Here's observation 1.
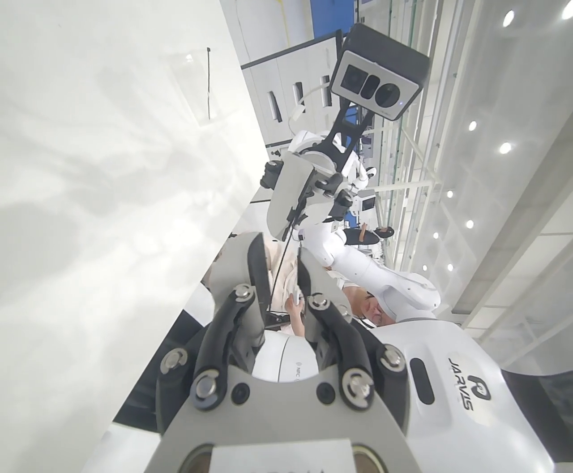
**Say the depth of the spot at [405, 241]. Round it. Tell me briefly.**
Somewhere near 502 centimetres.

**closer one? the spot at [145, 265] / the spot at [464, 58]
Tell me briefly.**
The spot at [145, 265] is nearer.

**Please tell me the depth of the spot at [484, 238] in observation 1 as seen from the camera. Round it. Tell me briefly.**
316 centimetres.

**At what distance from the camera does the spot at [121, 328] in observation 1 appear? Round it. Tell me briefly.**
That's 23 centimetres.

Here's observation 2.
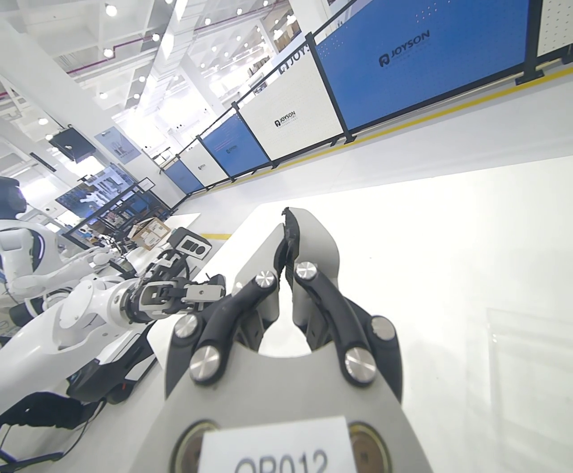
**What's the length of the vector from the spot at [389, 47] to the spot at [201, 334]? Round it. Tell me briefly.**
They're about 243 centimetres apart.

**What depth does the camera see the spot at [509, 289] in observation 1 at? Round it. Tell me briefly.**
It's roughly 289 centimetres from the lens.

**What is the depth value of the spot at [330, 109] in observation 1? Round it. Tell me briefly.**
The depth is 97 centimetres.

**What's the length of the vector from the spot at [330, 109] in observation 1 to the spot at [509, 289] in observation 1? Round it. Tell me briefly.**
I'd say 390 centimetres.

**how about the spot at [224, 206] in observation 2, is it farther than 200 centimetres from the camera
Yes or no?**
Yes

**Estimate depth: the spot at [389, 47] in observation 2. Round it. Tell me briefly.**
172 centimetres or so.

